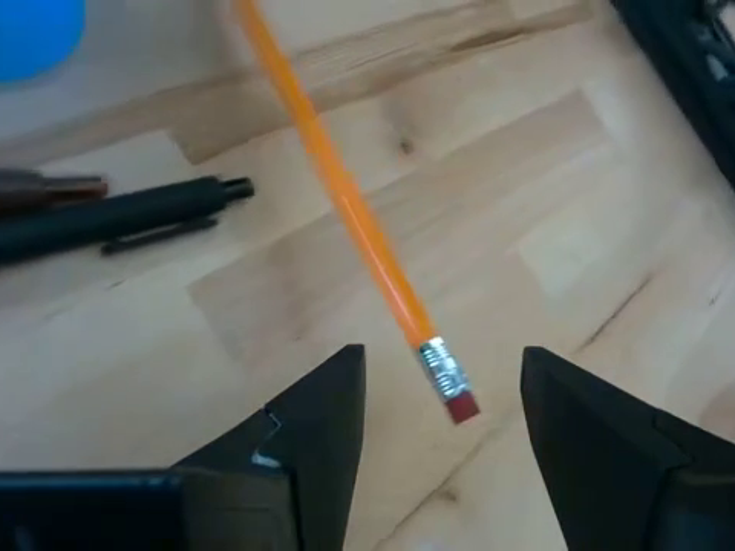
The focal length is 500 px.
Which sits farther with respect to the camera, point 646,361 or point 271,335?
point 646,361

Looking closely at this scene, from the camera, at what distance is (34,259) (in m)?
0.125

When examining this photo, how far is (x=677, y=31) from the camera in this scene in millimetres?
276

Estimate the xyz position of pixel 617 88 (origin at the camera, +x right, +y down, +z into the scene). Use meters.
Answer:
(0.140, -0.105, 0.268)

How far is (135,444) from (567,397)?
10.2 cm

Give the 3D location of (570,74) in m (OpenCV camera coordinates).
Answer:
(0.106, -0.105, 0.252)

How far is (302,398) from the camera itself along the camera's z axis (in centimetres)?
7.8

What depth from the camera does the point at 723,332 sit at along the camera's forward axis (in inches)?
9.49

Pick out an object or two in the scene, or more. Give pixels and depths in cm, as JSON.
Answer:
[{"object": "black pen", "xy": [91, 222], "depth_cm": 12.7}, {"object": "orange pencil", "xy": [351, 201], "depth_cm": 16.7}]

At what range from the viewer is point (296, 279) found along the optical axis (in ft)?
0.505

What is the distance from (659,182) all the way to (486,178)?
0.122m

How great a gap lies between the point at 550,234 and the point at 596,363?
2.23 inches

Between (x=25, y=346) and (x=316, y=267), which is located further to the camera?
(x=316, y=267)

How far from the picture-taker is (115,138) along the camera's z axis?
0.143 meters

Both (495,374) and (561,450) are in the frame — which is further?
(495,374)

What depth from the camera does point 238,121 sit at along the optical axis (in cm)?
16.2

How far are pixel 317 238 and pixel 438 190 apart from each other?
5.5cm

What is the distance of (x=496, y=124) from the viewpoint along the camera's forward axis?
21.5cm
